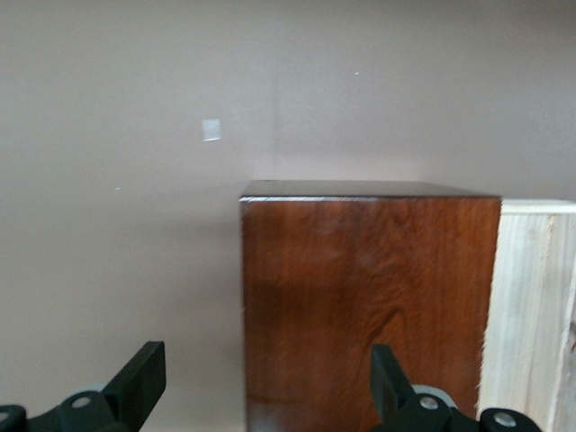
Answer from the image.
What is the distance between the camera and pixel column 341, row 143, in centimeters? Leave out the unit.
52.7
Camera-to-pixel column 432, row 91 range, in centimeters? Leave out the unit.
52.3
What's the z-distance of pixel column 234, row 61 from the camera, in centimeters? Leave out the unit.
49.8
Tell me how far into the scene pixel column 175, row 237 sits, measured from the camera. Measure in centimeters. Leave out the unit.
53.6
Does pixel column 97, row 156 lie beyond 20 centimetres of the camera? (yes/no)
Yes.
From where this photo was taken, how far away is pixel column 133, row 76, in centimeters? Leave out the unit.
49.3
